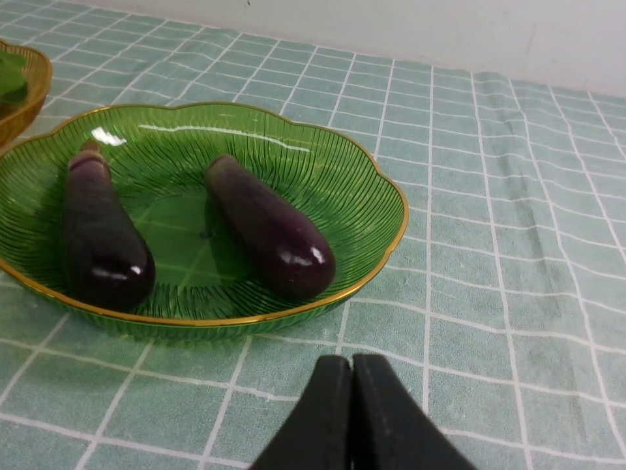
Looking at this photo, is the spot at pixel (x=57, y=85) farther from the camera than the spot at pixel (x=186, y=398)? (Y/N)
Y
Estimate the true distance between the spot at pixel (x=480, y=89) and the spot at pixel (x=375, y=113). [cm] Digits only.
16.8
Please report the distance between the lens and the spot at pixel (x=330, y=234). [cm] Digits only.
40.7
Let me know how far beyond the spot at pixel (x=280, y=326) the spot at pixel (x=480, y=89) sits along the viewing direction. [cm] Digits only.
39.4
